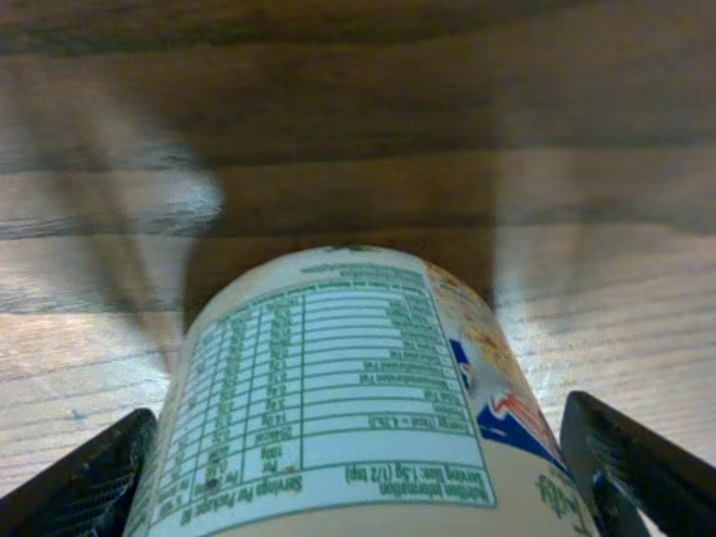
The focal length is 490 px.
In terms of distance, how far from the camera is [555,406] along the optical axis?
0.12 m

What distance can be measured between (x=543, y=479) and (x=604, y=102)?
5.8 centimetres

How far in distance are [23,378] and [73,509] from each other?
5.2 cm

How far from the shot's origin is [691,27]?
72 mm

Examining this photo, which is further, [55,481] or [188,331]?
[188,331]

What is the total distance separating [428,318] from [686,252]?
0.196 feet

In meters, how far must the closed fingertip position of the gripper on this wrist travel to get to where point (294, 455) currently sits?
0.04

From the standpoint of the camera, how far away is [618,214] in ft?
0.30

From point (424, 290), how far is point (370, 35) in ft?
0.13

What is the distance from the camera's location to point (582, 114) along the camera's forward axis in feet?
0.26

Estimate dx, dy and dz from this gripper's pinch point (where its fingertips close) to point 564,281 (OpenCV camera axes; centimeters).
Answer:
(4.4, -3.2, 0.4)

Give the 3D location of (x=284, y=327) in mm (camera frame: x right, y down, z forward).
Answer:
(-11, 9, 73)

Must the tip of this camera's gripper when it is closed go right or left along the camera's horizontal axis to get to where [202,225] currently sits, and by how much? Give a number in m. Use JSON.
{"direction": "left", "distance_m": 0.026}

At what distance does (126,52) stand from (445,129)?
49mm

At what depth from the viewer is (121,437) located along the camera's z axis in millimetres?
79

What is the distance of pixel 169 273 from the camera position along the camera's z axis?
0.09 metres

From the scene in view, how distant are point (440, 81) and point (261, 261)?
44mm

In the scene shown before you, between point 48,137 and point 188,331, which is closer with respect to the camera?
point 48,137

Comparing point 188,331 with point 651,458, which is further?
point 188,331

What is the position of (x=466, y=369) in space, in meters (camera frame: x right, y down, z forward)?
(0.016, 0.015, 0.070)

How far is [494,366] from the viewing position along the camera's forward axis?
7.6cm

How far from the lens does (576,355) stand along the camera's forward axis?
0.369ft

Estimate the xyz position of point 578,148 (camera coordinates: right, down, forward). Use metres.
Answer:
(0.037, -0.020, 0.082)

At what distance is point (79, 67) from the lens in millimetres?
69
